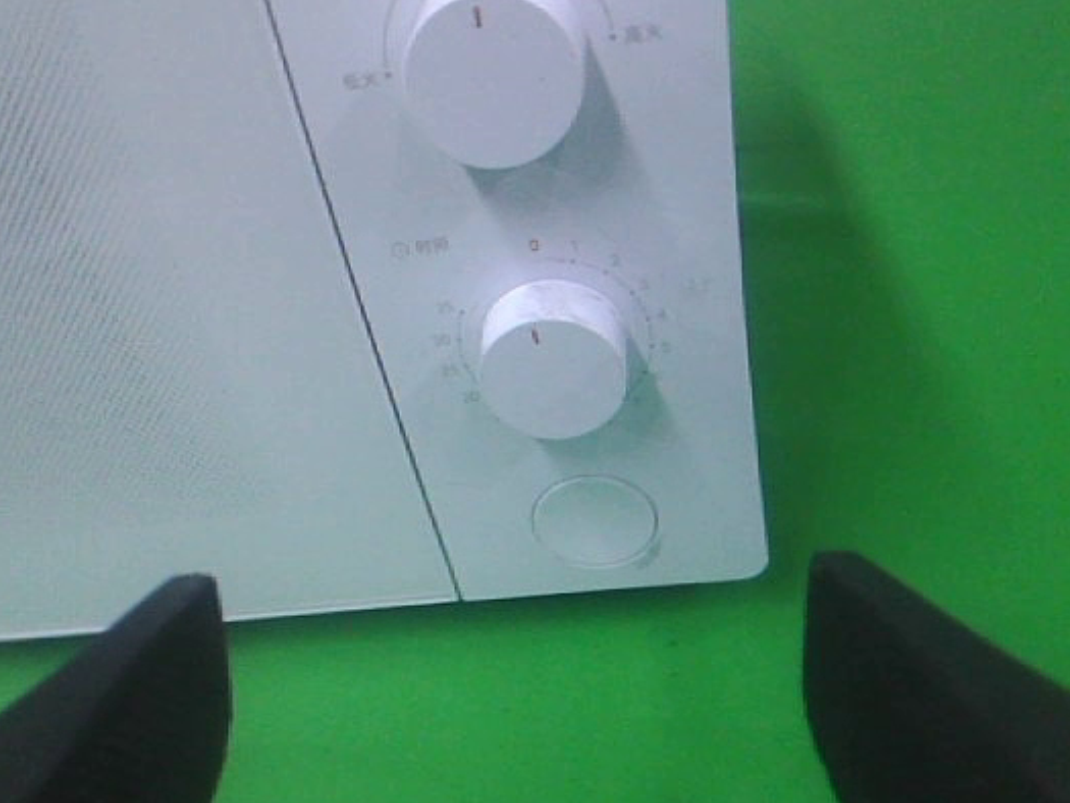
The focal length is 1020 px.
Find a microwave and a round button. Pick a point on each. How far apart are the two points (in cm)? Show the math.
Microwave: pixel (92, 282), depth ≈ 24.9 cm
Round button: pixel (594, 524), depth ≈ 28.9 cm
Offset in the image plane ≈ 14.2 cm
Depth offset = 28.9 - 24.9 = 4.0 cm
Distance = √(offset in the image plane² + depth offset²) = √(14.2² + 4.0²) = 14.8 cm
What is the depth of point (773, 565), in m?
0.311
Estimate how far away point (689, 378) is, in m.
0.256
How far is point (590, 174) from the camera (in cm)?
22.4
